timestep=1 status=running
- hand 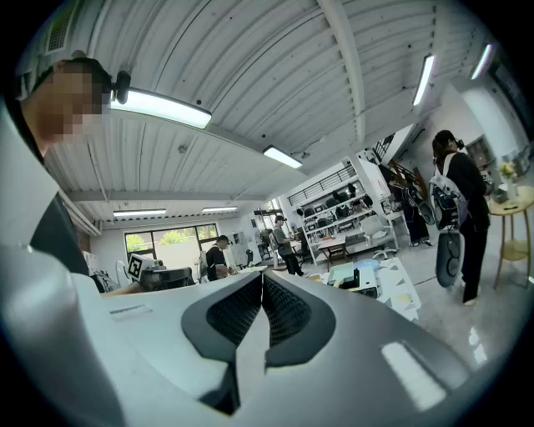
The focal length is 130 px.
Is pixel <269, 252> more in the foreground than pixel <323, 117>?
no

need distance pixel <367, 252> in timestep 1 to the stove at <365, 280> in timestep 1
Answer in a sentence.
It comes to 2.80 m.

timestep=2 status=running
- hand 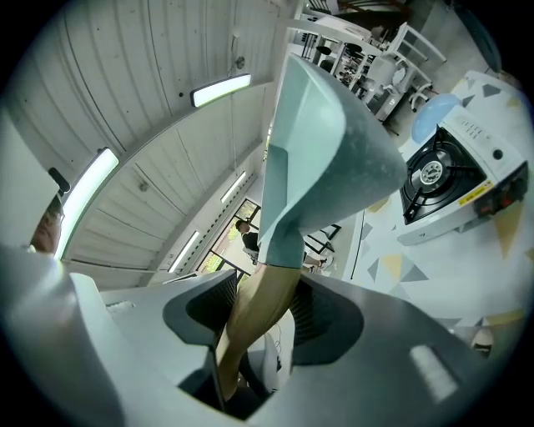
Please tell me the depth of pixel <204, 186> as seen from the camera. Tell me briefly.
Roughly 2.83 m from the viewpoint.

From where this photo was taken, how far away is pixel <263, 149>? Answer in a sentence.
It's roughly 4.36 m from the lens.

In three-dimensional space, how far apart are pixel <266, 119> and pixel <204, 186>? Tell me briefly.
2.72 m

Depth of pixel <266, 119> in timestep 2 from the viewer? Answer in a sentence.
Pixel <266, 119> in timestep 2 sits about 3.37 m away.

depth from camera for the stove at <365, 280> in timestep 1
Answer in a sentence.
It's 0.56 m away.

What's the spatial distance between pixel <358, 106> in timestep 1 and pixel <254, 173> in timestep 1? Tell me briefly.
~2.64 m

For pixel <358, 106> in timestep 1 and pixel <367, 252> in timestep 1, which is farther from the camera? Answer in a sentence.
It's pixel <367, 252> in timestep 1.

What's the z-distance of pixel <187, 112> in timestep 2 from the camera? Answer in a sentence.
I'd estimate 1.24 m.

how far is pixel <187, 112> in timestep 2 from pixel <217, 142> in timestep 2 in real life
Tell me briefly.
Somewhere around 1.16 m.

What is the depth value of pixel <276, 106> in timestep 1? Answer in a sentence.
Its depth is about 1.49 m.

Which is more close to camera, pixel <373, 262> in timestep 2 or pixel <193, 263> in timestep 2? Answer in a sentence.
It's pixel <373, 262> in timestep 2.

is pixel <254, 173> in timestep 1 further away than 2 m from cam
yes

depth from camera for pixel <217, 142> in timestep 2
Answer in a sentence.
I'd say 2.39 m.

